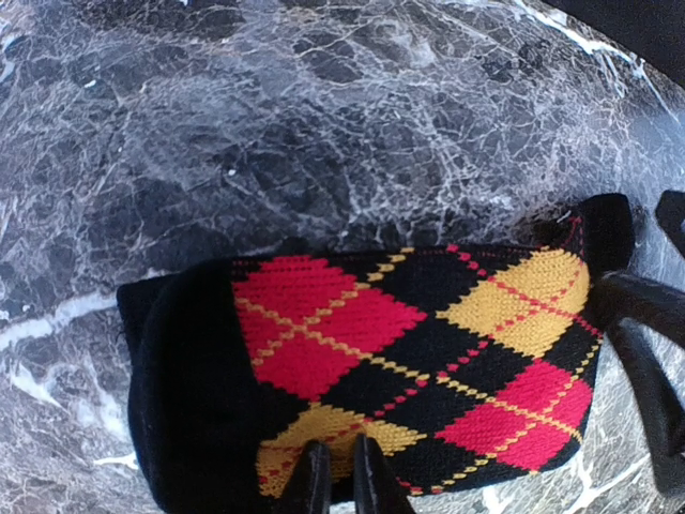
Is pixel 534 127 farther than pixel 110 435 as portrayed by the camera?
Yes

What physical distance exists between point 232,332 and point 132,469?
6.1cm

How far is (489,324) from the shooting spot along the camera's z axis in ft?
0.30

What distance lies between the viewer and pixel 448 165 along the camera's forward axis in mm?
101

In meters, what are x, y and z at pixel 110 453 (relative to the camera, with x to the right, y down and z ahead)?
(-0.067, 0.059, 0.086)

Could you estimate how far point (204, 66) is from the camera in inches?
3.36

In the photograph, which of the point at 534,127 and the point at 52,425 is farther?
the point at 534,127

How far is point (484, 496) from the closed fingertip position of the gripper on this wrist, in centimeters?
7.3

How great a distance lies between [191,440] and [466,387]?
7.2 cm

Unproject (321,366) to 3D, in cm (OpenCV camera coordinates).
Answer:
(-0.3, 2.6, 8.5)

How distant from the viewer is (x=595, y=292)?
0.322 feet

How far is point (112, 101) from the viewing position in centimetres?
8.1

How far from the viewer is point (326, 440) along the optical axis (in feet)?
0.28

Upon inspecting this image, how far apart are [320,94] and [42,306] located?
0.10 meters

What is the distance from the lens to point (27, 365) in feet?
0.26

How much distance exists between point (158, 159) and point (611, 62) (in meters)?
0.18

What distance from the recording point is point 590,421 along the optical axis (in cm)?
12.3

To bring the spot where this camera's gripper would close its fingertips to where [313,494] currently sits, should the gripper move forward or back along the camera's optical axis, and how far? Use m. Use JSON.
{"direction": "back", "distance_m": 0.028}

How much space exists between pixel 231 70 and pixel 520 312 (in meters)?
0.10

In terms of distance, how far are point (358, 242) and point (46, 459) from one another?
0.12 m

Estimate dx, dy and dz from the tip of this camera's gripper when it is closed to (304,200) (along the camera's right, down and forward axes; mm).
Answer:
(-10, -67, 3)

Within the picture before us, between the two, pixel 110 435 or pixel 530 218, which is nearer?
pixel 110 435

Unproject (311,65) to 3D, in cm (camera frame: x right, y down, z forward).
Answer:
(-0.6, -5.3, 9.1)

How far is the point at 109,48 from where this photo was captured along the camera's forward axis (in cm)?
7.9

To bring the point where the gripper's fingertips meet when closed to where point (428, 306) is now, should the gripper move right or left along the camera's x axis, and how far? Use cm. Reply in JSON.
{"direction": "right", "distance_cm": 2.1}
